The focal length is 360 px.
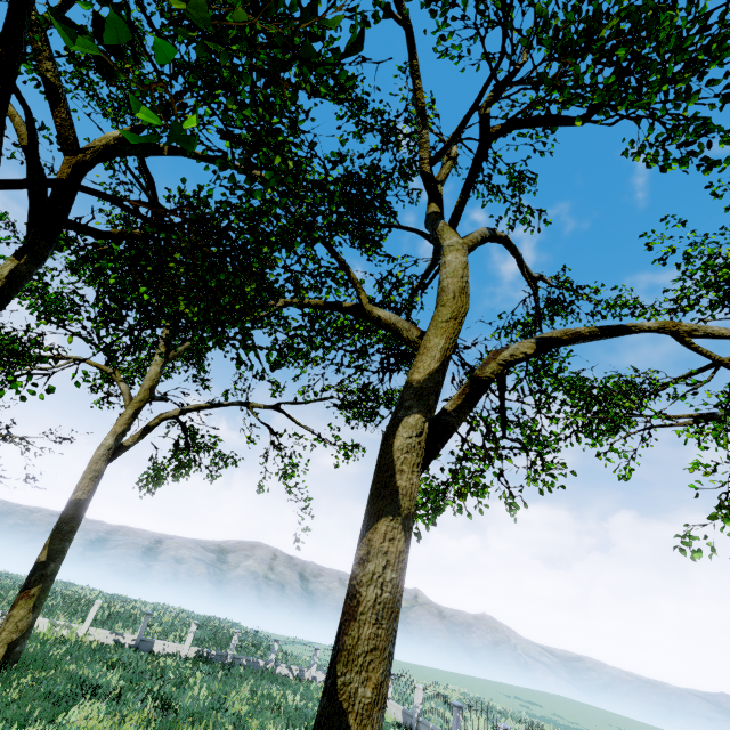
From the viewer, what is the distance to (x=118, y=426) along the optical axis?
19.9 metres

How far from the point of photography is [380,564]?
16.0 feet

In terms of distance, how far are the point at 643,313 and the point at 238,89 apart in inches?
932

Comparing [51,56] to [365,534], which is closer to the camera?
[365,534]

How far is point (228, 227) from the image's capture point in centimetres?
860

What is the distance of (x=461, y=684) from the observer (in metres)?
50.7

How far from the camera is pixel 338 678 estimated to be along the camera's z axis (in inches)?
172

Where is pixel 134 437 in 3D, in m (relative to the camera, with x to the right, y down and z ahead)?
(-12.89, 4.04, 20.38)

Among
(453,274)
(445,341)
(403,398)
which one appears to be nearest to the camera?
(403,398)

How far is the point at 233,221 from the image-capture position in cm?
783

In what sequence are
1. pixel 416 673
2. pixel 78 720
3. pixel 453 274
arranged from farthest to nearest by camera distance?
pixel 416 673, pixel 78 720, pixel 453 274

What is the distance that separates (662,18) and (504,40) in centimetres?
371

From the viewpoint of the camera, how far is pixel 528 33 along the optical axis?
29.5ft

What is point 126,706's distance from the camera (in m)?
14.2

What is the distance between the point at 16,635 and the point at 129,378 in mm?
17462

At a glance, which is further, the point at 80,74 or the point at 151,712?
the point at 151,712

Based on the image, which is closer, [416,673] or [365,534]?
[365,534]

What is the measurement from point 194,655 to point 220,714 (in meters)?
10.8

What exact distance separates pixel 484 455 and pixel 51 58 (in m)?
15.2

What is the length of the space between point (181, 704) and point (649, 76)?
24.4 meters

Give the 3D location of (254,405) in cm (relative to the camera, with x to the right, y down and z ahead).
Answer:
(-725, 267, 2403)

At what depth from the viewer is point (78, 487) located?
18.2 meters

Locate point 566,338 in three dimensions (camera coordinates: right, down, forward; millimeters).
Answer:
(4089, -544, 7414)
